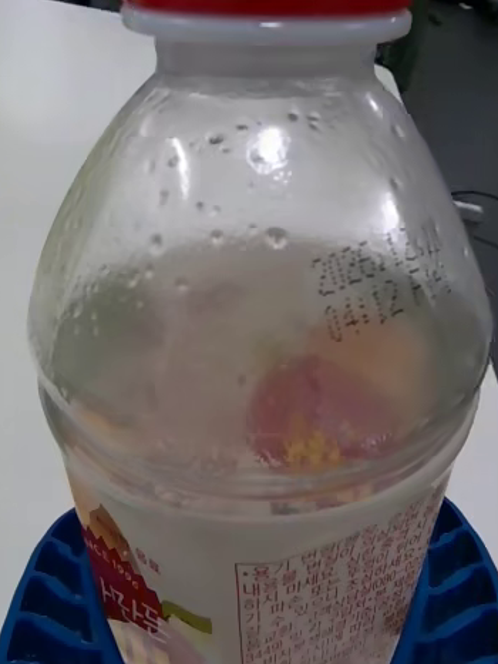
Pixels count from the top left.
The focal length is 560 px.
**checking depth order, point (478, 527) or point (436, 84) nearer the camera?**
point (478, 527)

**Is it more than 9.2 inches from the camera to point (110, 87)? Return a boolean.**
true

**depth of point (443, 29) relative to point (46, 164), how much more
Spell it out.**
one hundred sixty-one inches

**Tell me how far into the scene point (39, 140) sits, measured from the camera. Spell it out.**
nineteen inches

**How far is point (19, 318) from me, looking through this camera? Spell it out.**
thirteen inches

**Estimate the true distance between point (436, 84) and point (443, 29). Spell it out.**
fifty-eight inches

